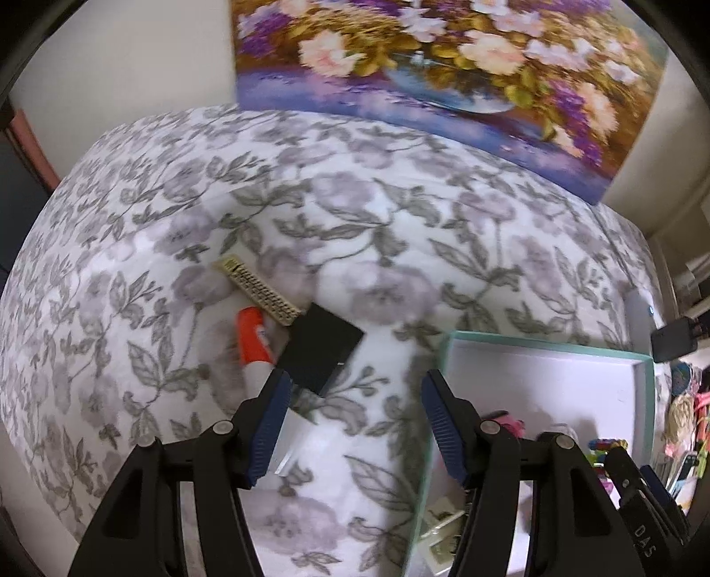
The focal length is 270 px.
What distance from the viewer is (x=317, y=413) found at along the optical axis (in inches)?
7.11

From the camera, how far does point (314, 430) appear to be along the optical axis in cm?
17.6

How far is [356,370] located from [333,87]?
1.176ft

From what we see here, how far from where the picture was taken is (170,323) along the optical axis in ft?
0.65

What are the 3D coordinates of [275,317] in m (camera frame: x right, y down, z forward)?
(-0.055, 0.009, 0.185)

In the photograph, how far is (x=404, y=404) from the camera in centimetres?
18.5

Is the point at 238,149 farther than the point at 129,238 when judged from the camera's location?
Yes

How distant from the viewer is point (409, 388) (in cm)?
18.9

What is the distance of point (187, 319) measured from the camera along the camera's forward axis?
0.20 m

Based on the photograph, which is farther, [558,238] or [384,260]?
[558,238]

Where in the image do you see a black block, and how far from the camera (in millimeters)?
(322,351), 170 millimeters

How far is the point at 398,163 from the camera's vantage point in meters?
0.28

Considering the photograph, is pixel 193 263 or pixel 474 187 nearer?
pixel 193 263

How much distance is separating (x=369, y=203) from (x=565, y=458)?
0.798 feet

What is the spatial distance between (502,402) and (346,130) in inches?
13.82

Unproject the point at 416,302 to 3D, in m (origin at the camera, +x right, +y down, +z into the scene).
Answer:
(0.049, -0.002, 0.214)

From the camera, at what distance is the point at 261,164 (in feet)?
0.90

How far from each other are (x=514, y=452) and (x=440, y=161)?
1.044ft
